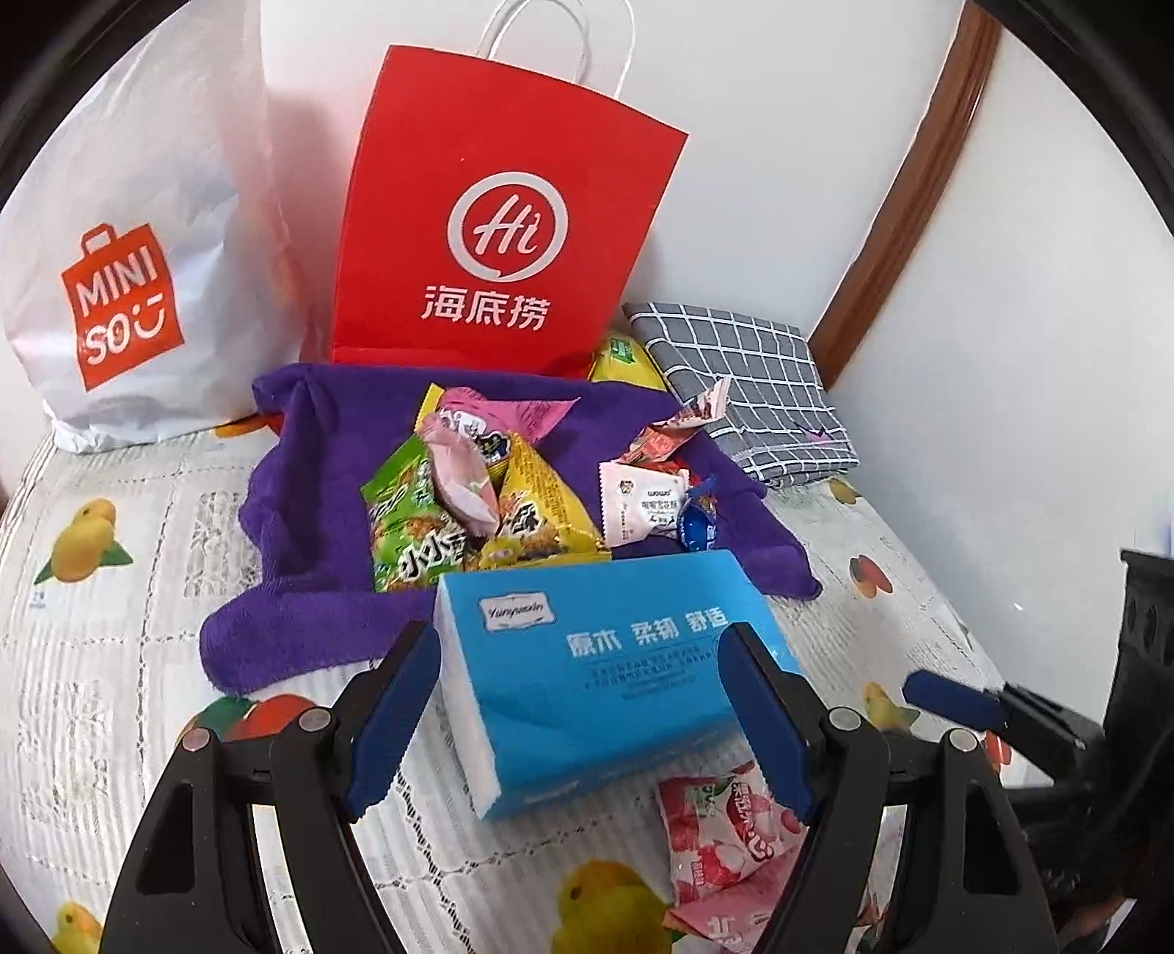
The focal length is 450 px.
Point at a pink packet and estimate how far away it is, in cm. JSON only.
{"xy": [458, 465], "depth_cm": 21.6}
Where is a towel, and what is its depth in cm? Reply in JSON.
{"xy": [315, 610], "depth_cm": 15.6}
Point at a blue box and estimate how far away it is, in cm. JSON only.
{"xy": [580, 674], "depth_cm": 15.2}
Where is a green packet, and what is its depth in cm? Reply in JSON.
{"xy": [417, 541], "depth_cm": 20.0}
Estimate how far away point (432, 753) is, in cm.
16.4
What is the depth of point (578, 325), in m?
0.348
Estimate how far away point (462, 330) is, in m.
0.314
